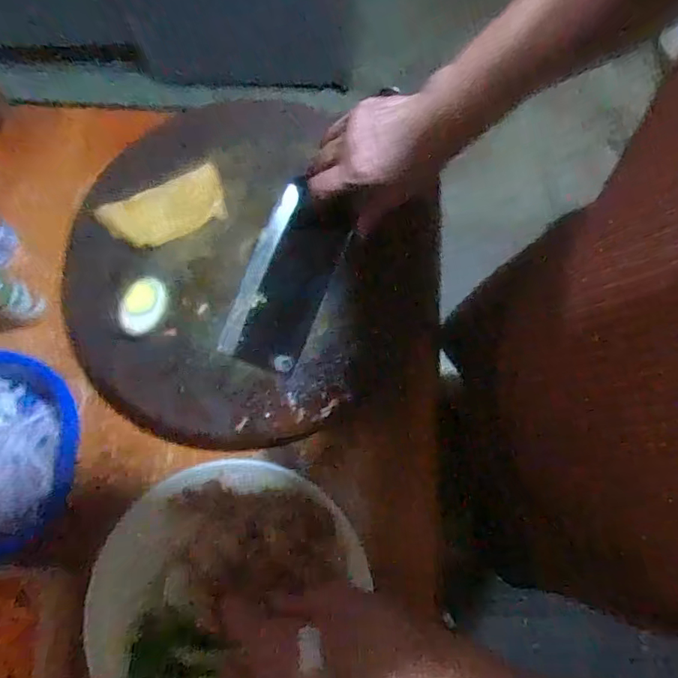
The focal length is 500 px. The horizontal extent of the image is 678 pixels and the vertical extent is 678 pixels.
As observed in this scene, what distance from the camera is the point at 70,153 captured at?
0.598 meters

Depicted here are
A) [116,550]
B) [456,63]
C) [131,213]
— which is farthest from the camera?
[131,213]

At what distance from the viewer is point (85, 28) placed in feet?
1.552

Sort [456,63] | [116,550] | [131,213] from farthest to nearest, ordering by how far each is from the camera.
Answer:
[131,213] → [116,550] → [456,63]

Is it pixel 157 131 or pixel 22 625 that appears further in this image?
pixel 157 131

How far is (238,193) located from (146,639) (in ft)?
1.362

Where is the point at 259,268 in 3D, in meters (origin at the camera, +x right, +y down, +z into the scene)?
(-0.078, -0.069, 0.492)

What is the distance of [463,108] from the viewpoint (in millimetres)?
403

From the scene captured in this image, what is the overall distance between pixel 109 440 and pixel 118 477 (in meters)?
0.038

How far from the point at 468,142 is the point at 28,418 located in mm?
480

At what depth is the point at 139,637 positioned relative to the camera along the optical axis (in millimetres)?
425

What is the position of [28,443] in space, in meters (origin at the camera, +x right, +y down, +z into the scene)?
(-0.298, 0.101, 0.483)

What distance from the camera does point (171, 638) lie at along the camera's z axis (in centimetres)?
42.0

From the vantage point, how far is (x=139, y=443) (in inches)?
19.74

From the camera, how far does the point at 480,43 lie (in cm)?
38.4

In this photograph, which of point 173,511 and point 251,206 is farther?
point 251,206

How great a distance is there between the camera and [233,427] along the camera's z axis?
18.43 inches

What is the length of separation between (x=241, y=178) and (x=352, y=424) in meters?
0.272

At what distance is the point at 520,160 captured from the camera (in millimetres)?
426

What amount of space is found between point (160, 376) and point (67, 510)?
15.0 cm

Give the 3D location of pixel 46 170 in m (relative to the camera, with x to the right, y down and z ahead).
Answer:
(-0.344, -0.198, 0.590)

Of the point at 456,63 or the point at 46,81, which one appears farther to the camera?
the point at 46,81

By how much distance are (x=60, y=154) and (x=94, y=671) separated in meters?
0.539
